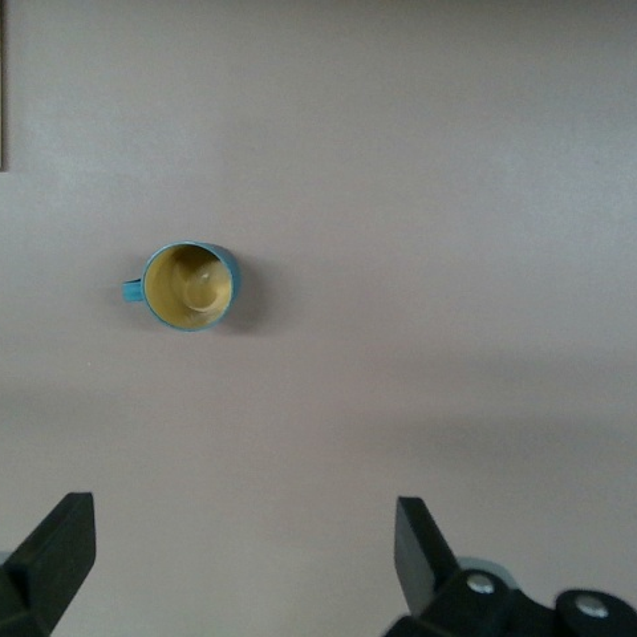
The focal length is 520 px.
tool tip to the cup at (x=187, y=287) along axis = 0.401 m.
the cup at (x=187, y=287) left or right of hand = Left.
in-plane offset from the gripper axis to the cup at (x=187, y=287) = 0.089 m left; 0.050 m up.
